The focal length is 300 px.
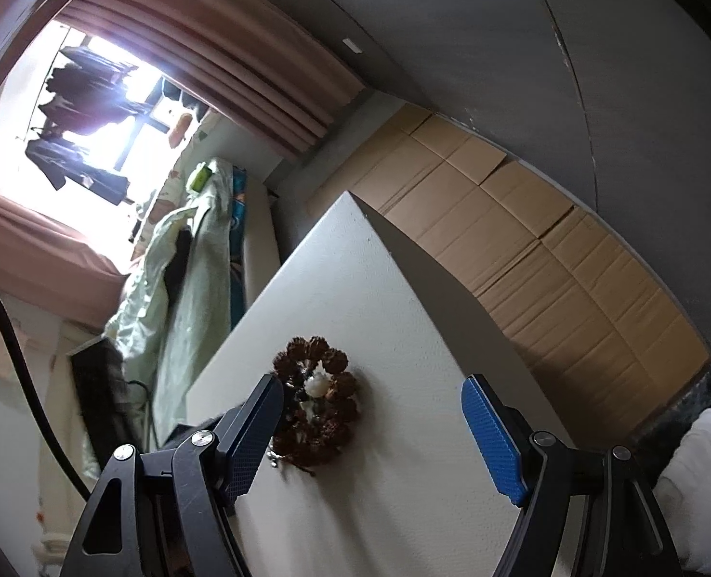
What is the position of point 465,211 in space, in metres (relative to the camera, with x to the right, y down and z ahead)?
(0.281, -0.202, 0.715)

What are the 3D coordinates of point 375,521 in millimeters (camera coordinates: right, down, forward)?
(10, 143, 142)

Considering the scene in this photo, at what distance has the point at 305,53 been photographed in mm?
1104

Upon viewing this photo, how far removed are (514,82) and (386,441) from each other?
0.582 meters

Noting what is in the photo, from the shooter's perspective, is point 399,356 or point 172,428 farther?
point 172,428

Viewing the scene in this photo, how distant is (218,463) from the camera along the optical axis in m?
0.067

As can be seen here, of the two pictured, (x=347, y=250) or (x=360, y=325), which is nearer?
(x=360, y=325)

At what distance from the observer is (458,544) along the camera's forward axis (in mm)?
102

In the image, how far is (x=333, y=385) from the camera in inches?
7.33

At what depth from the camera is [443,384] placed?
15.0 cm

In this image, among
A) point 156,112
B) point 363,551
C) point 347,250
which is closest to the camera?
point 363,551

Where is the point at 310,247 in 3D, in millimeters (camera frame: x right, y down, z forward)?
(-45, -42, 299)

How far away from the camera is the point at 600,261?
43.6cm

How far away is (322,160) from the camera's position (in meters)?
1.414

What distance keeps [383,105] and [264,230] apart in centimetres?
82.6

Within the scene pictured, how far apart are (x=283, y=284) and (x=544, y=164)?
25.02 inches

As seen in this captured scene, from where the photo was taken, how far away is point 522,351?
499 millimetres

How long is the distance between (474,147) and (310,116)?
944mm

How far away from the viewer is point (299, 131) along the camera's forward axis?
4.505ft

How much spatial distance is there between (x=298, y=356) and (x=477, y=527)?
0.527 feet

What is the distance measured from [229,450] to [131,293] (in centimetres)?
144.9

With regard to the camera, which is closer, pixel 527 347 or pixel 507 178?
pixel 527 347

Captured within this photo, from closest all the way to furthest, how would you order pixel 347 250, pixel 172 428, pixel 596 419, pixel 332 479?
pixel 332 479
pixel 347 250
pixel 596 419
pixel 172 428
